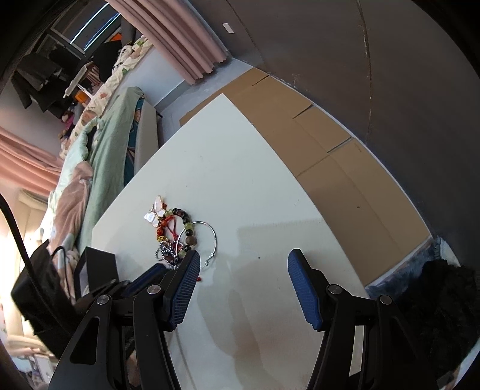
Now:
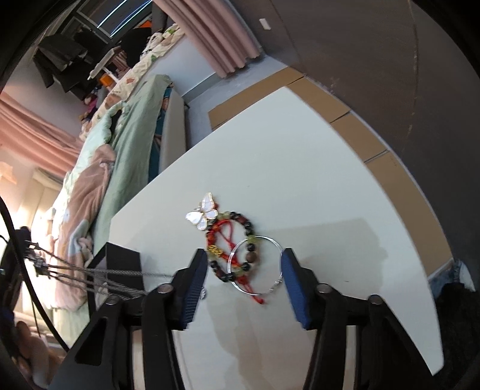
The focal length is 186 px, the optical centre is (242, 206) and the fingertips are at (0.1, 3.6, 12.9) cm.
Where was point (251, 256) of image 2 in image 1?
[190, 239]
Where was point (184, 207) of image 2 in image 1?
[144, 210]
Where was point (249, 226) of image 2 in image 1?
[185, 216]
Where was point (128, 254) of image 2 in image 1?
[105, 256]
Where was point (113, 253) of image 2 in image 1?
[92, 256]
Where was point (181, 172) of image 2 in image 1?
[141, 181]
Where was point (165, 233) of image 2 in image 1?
[132, 234]
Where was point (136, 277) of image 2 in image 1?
[113, 276]
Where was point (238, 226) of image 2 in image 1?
[179, 219]
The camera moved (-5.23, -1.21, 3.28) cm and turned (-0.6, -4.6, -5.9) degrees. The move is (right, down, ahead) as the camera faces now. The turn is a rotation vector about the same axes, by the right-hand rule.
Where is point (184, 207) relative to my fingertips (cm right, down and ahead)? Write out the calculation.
Match in image 1: (144, 210)
Lens distortion: too large to triangulate
Estimated depth ≈ 22.5 cm
Right of the camera ≈ -7.2 cm
Down from the camera ≈ 0.1 cm
Offset = (right, down, depth) − fingertips = (-7.2, 0.1, 22.5) − (0.1, 3.6, 12.9) = (-7.3, -3.5, 9.6) cm
Is that point where the fingertips would close? no
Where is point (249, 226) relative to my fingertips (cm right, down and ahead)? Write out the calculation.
Match in image 1: (185, 216)
Lens distortion: small
Corrected for the turn = (185, 216) rotated by (0.6, 4.6, 5.9) degrees = (200, 209)
Disparity in x = 200 − 249 = -49 px
Pixels from centre = 200 − 242 = -42 px
Depth = (focal length × move right − pixels from centre × move ahead) / disparity = (186 × (-5.23) − (-42) × 3.28) / (-49) = (-972.78 − (-137.76)) / (-49) = -835.02 / (-49) = 17.0 cm
Right of the camera = (x − centre x) × depth / focal length = (249 − 242) × 17.0 / 186 = 0.6 cm
Down from the camera = (y − centre y) × depth / focal length = (226 − 206) × 17.0 / 186 = 1.8 cm
Offset = (right, down, depth) − fingertips = (0.6, 1.8, 17.0) − (0.1, 3.6, 12.9) = (0.5, -1.8, 4.1) cm
Is that point where the fingertips would close? no
